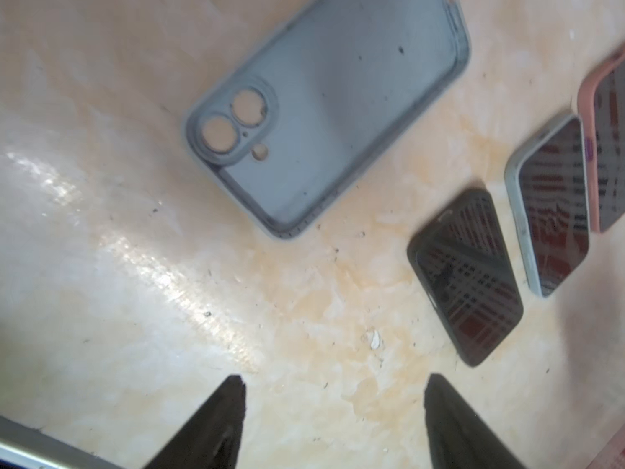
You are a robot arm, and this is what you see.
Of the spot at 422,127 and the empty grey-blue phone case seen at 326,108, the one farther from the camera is the spot at 422,127.
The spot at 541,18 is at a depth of 0.168 m.
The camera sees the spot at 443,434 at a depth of 0.077 m.
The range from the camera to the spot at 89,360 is 0.145 m.
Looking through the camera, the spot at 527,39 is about 0.169 m away.
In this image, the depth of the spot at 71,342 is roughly 0.140 m.
